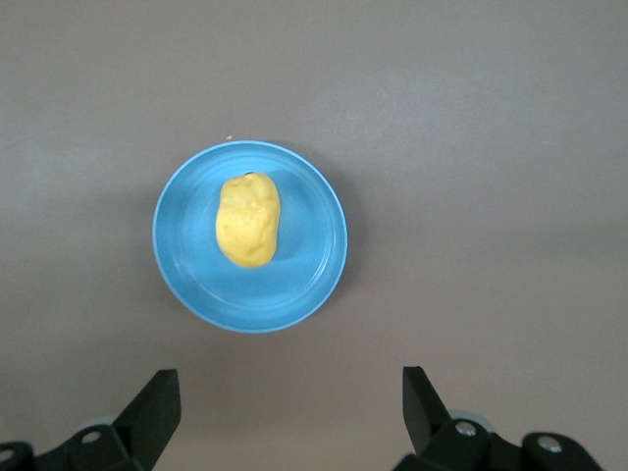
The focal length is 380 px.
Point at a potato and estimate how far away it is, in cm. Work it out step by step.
Pixel: (247, 221)
Opposite edges: (243, 266), (252, 173)
Apparent size = sqrt((252 - 243)^2 + (266 - 173)^2) = 93 px
Physical size: about 8.9 cm
Distance from the camera = focal length * physical size / apparent size = 380 * 8.9 / 93 = 36.4 cm
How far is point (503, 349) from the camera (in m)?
0.42
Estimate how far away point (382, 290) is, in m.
0.41
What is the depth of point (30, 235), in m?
0.42
